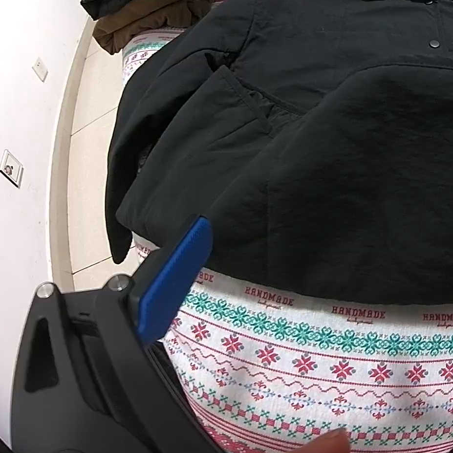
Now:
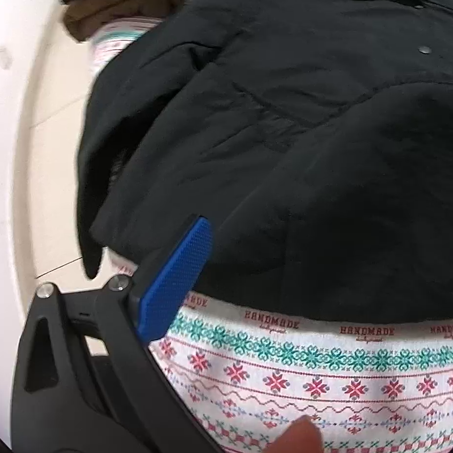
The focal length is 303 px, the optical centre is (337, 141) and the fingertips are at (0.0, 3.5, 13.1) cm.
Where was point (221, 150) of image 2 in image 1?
[227, 140]
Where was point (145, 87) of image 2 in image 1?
[165, 90]
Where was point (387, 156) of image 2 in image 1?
[351, 136]
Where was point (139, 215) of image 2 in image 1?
[154, 199]
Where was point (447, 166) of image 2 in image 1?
[411, 145]
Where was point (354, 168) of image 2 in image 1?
[319, 147]
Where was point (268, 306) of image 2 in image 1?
[260, 280]
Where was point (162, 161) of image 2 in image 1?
[176, 152]
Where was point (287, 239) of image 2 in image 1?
[267, 212]
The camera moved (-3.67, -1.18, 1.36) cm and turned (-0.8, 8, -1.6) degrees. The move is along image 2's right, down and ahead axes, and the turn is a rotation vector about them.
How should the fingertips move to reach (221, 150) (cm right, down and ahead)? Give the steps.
Match in image 1: (227, 140)
Lens distortion: small
With the camera's turn undone = (227, 140) rotated by (0.8, -8, 1.6) degrees = (176, 132)
Shift in x = 176 − 221 = -45 px
Pixels from centre = 176 − 337 = -161 px
Depth = (focal length × move right − pixels from centre × move ahead) ÷ shift = (303 × (-3.67) − (-161) × 1.36) ÷ (-45) = (-1112.01 − (-218.96)) ÷ (-45) = -893.05 ÷ (-45) = 19.8 cm
Right of the camera ≈ -8.0 cm
Down from the camera ≈ 0.6 cm
Offset = (right, down, depth) − fingertips = (-8.0, 0.6, 19.8) − (0.0, 3.5, 13.1) = (-8.0, -2.9, 6.7) cm
Is that point where the fingertips would close? no
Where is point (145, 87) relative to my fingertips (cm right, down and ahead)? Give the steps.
Match in image 1: (165, 90)
Lens distortion: too large to triangulate
Depth by eye ≈ 22.7 cm
Right of the camera ≈ -17.1 cm
Down from the camera ≈ -4.9 cm
Offset = (right, down, depth) − fingertips = (-17.1, -4.9, 22.7) − (0.0, 3.5, 13.1) = (-17.1, -8.4, 9.6) cm
Is that point where the fingertips would close? no
